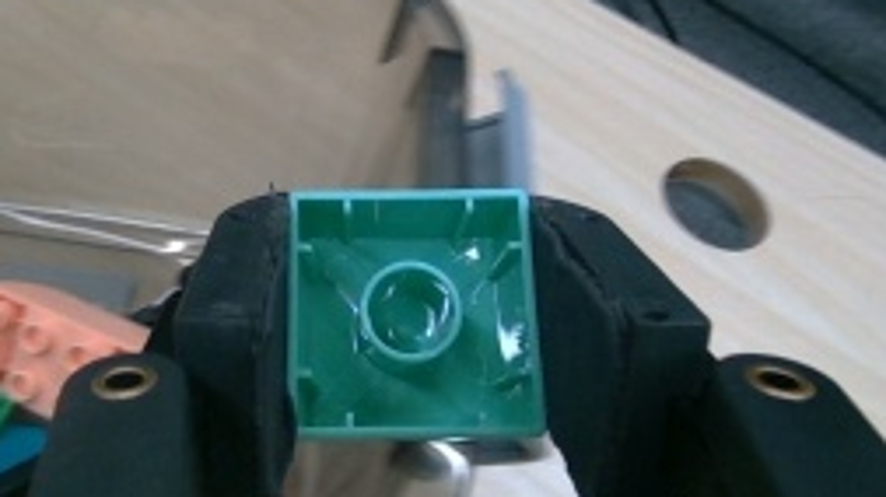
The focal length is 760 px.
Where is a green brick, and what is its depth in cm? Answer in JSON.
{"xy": [414, 313], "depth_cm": 9.8}
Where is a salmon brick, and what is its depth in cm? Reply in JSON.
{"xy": [47, 337], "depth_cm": 23.9}
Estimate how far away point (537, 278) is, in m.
0.094
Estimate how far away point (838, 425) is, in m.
0.062
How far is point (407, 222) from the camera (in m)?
0.103
